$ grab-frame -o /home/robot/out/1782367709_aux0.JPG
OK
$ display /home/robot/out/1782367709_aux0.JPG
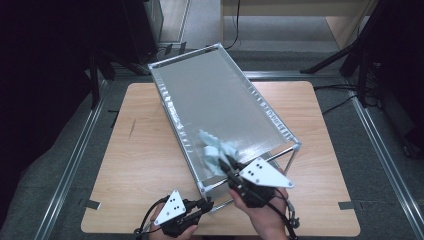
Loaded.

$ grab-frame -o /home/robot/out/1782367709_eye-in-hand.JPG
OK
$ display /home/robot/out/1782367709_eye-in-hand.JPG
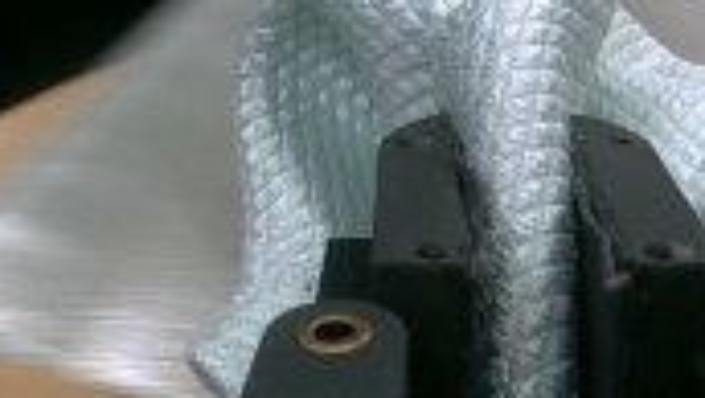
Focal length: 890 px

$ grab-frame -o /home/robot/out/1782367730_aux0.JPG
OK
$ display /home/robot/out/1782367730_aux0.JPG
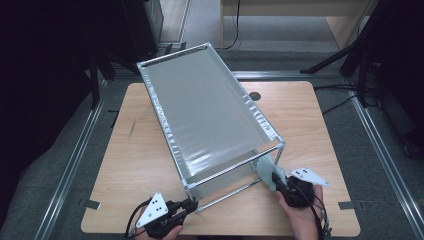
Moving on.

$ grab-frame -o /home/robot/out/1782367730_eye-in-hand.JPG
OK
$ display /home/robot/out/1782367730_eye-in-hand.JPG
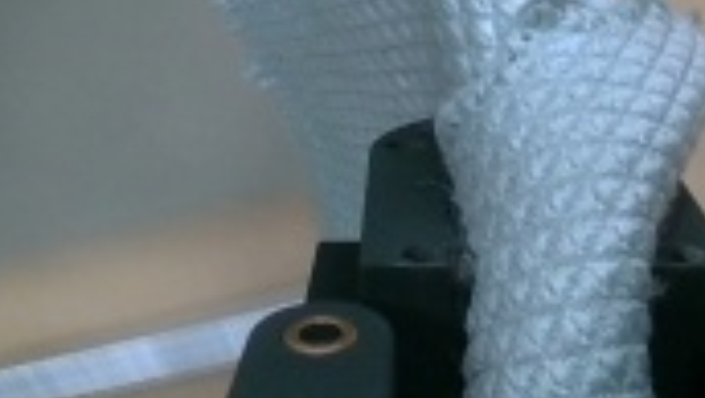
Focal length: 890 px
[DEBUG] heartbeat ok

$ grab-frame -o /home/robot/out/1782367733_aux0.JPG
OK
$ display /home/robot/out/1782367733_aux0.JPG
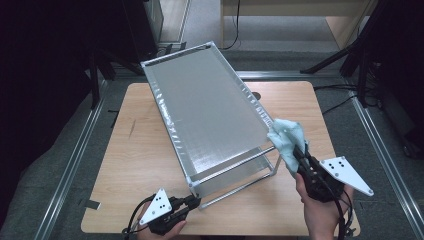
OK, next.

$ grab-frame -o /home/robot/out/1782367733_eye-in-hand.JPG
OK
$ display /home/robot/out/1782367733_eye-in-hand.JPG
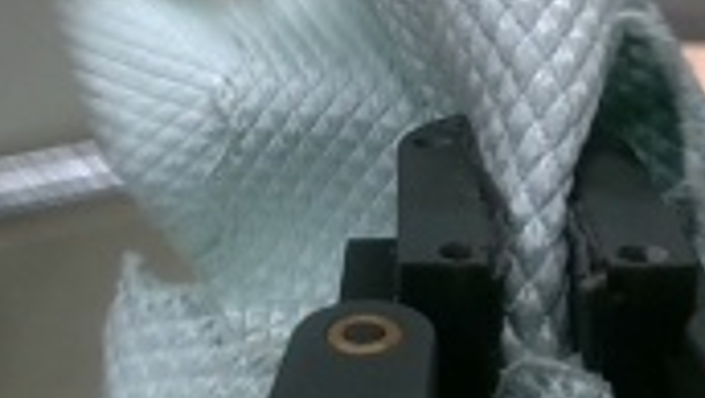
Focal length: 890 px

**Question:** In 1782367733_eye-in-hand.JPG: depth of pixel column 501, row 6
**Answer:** 9.2 centimeters

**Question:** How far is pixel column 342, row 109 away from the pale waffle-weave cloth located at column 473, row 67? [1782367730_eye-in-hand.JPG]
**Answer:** 3.1 centimeters

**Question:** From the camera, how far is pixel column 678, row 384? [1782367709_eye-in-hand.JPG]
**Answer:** 7.5 centimeters

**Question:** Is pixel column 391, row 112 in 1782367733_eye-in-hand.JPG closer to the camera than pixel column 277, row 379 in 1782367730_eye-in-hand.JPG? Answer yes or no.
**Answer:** No

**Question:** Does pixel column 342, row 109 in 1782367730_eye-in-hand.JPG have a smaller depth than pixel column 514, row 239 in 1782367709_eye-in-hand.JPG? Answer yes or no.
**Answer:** No

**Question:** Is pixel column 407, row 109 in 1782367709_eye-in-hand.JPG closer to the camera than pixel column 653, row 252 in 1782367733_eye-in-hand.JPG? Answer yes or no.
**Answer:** No

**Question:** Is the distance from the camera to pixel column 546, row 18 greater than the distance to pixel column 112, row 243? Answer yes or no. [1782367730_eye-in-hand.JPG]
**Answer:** No

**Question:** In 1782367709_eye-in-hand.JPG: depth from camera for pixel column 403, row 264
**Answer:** 7.7 centimeters

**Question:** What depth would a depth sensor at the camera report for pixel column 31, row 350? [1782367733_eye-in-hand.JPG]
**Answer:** 39.7 centimeters

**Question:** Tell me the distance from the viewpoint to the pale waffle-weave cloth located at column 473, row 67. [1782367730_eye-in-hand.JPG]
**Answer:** 8.6 centimeters

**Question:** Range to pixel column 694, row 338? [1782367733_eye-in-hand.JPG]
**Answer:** 7.1 centimeters

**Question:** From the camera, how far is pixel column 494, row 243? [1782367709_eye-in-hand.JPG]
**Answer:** 8.5 centimeters

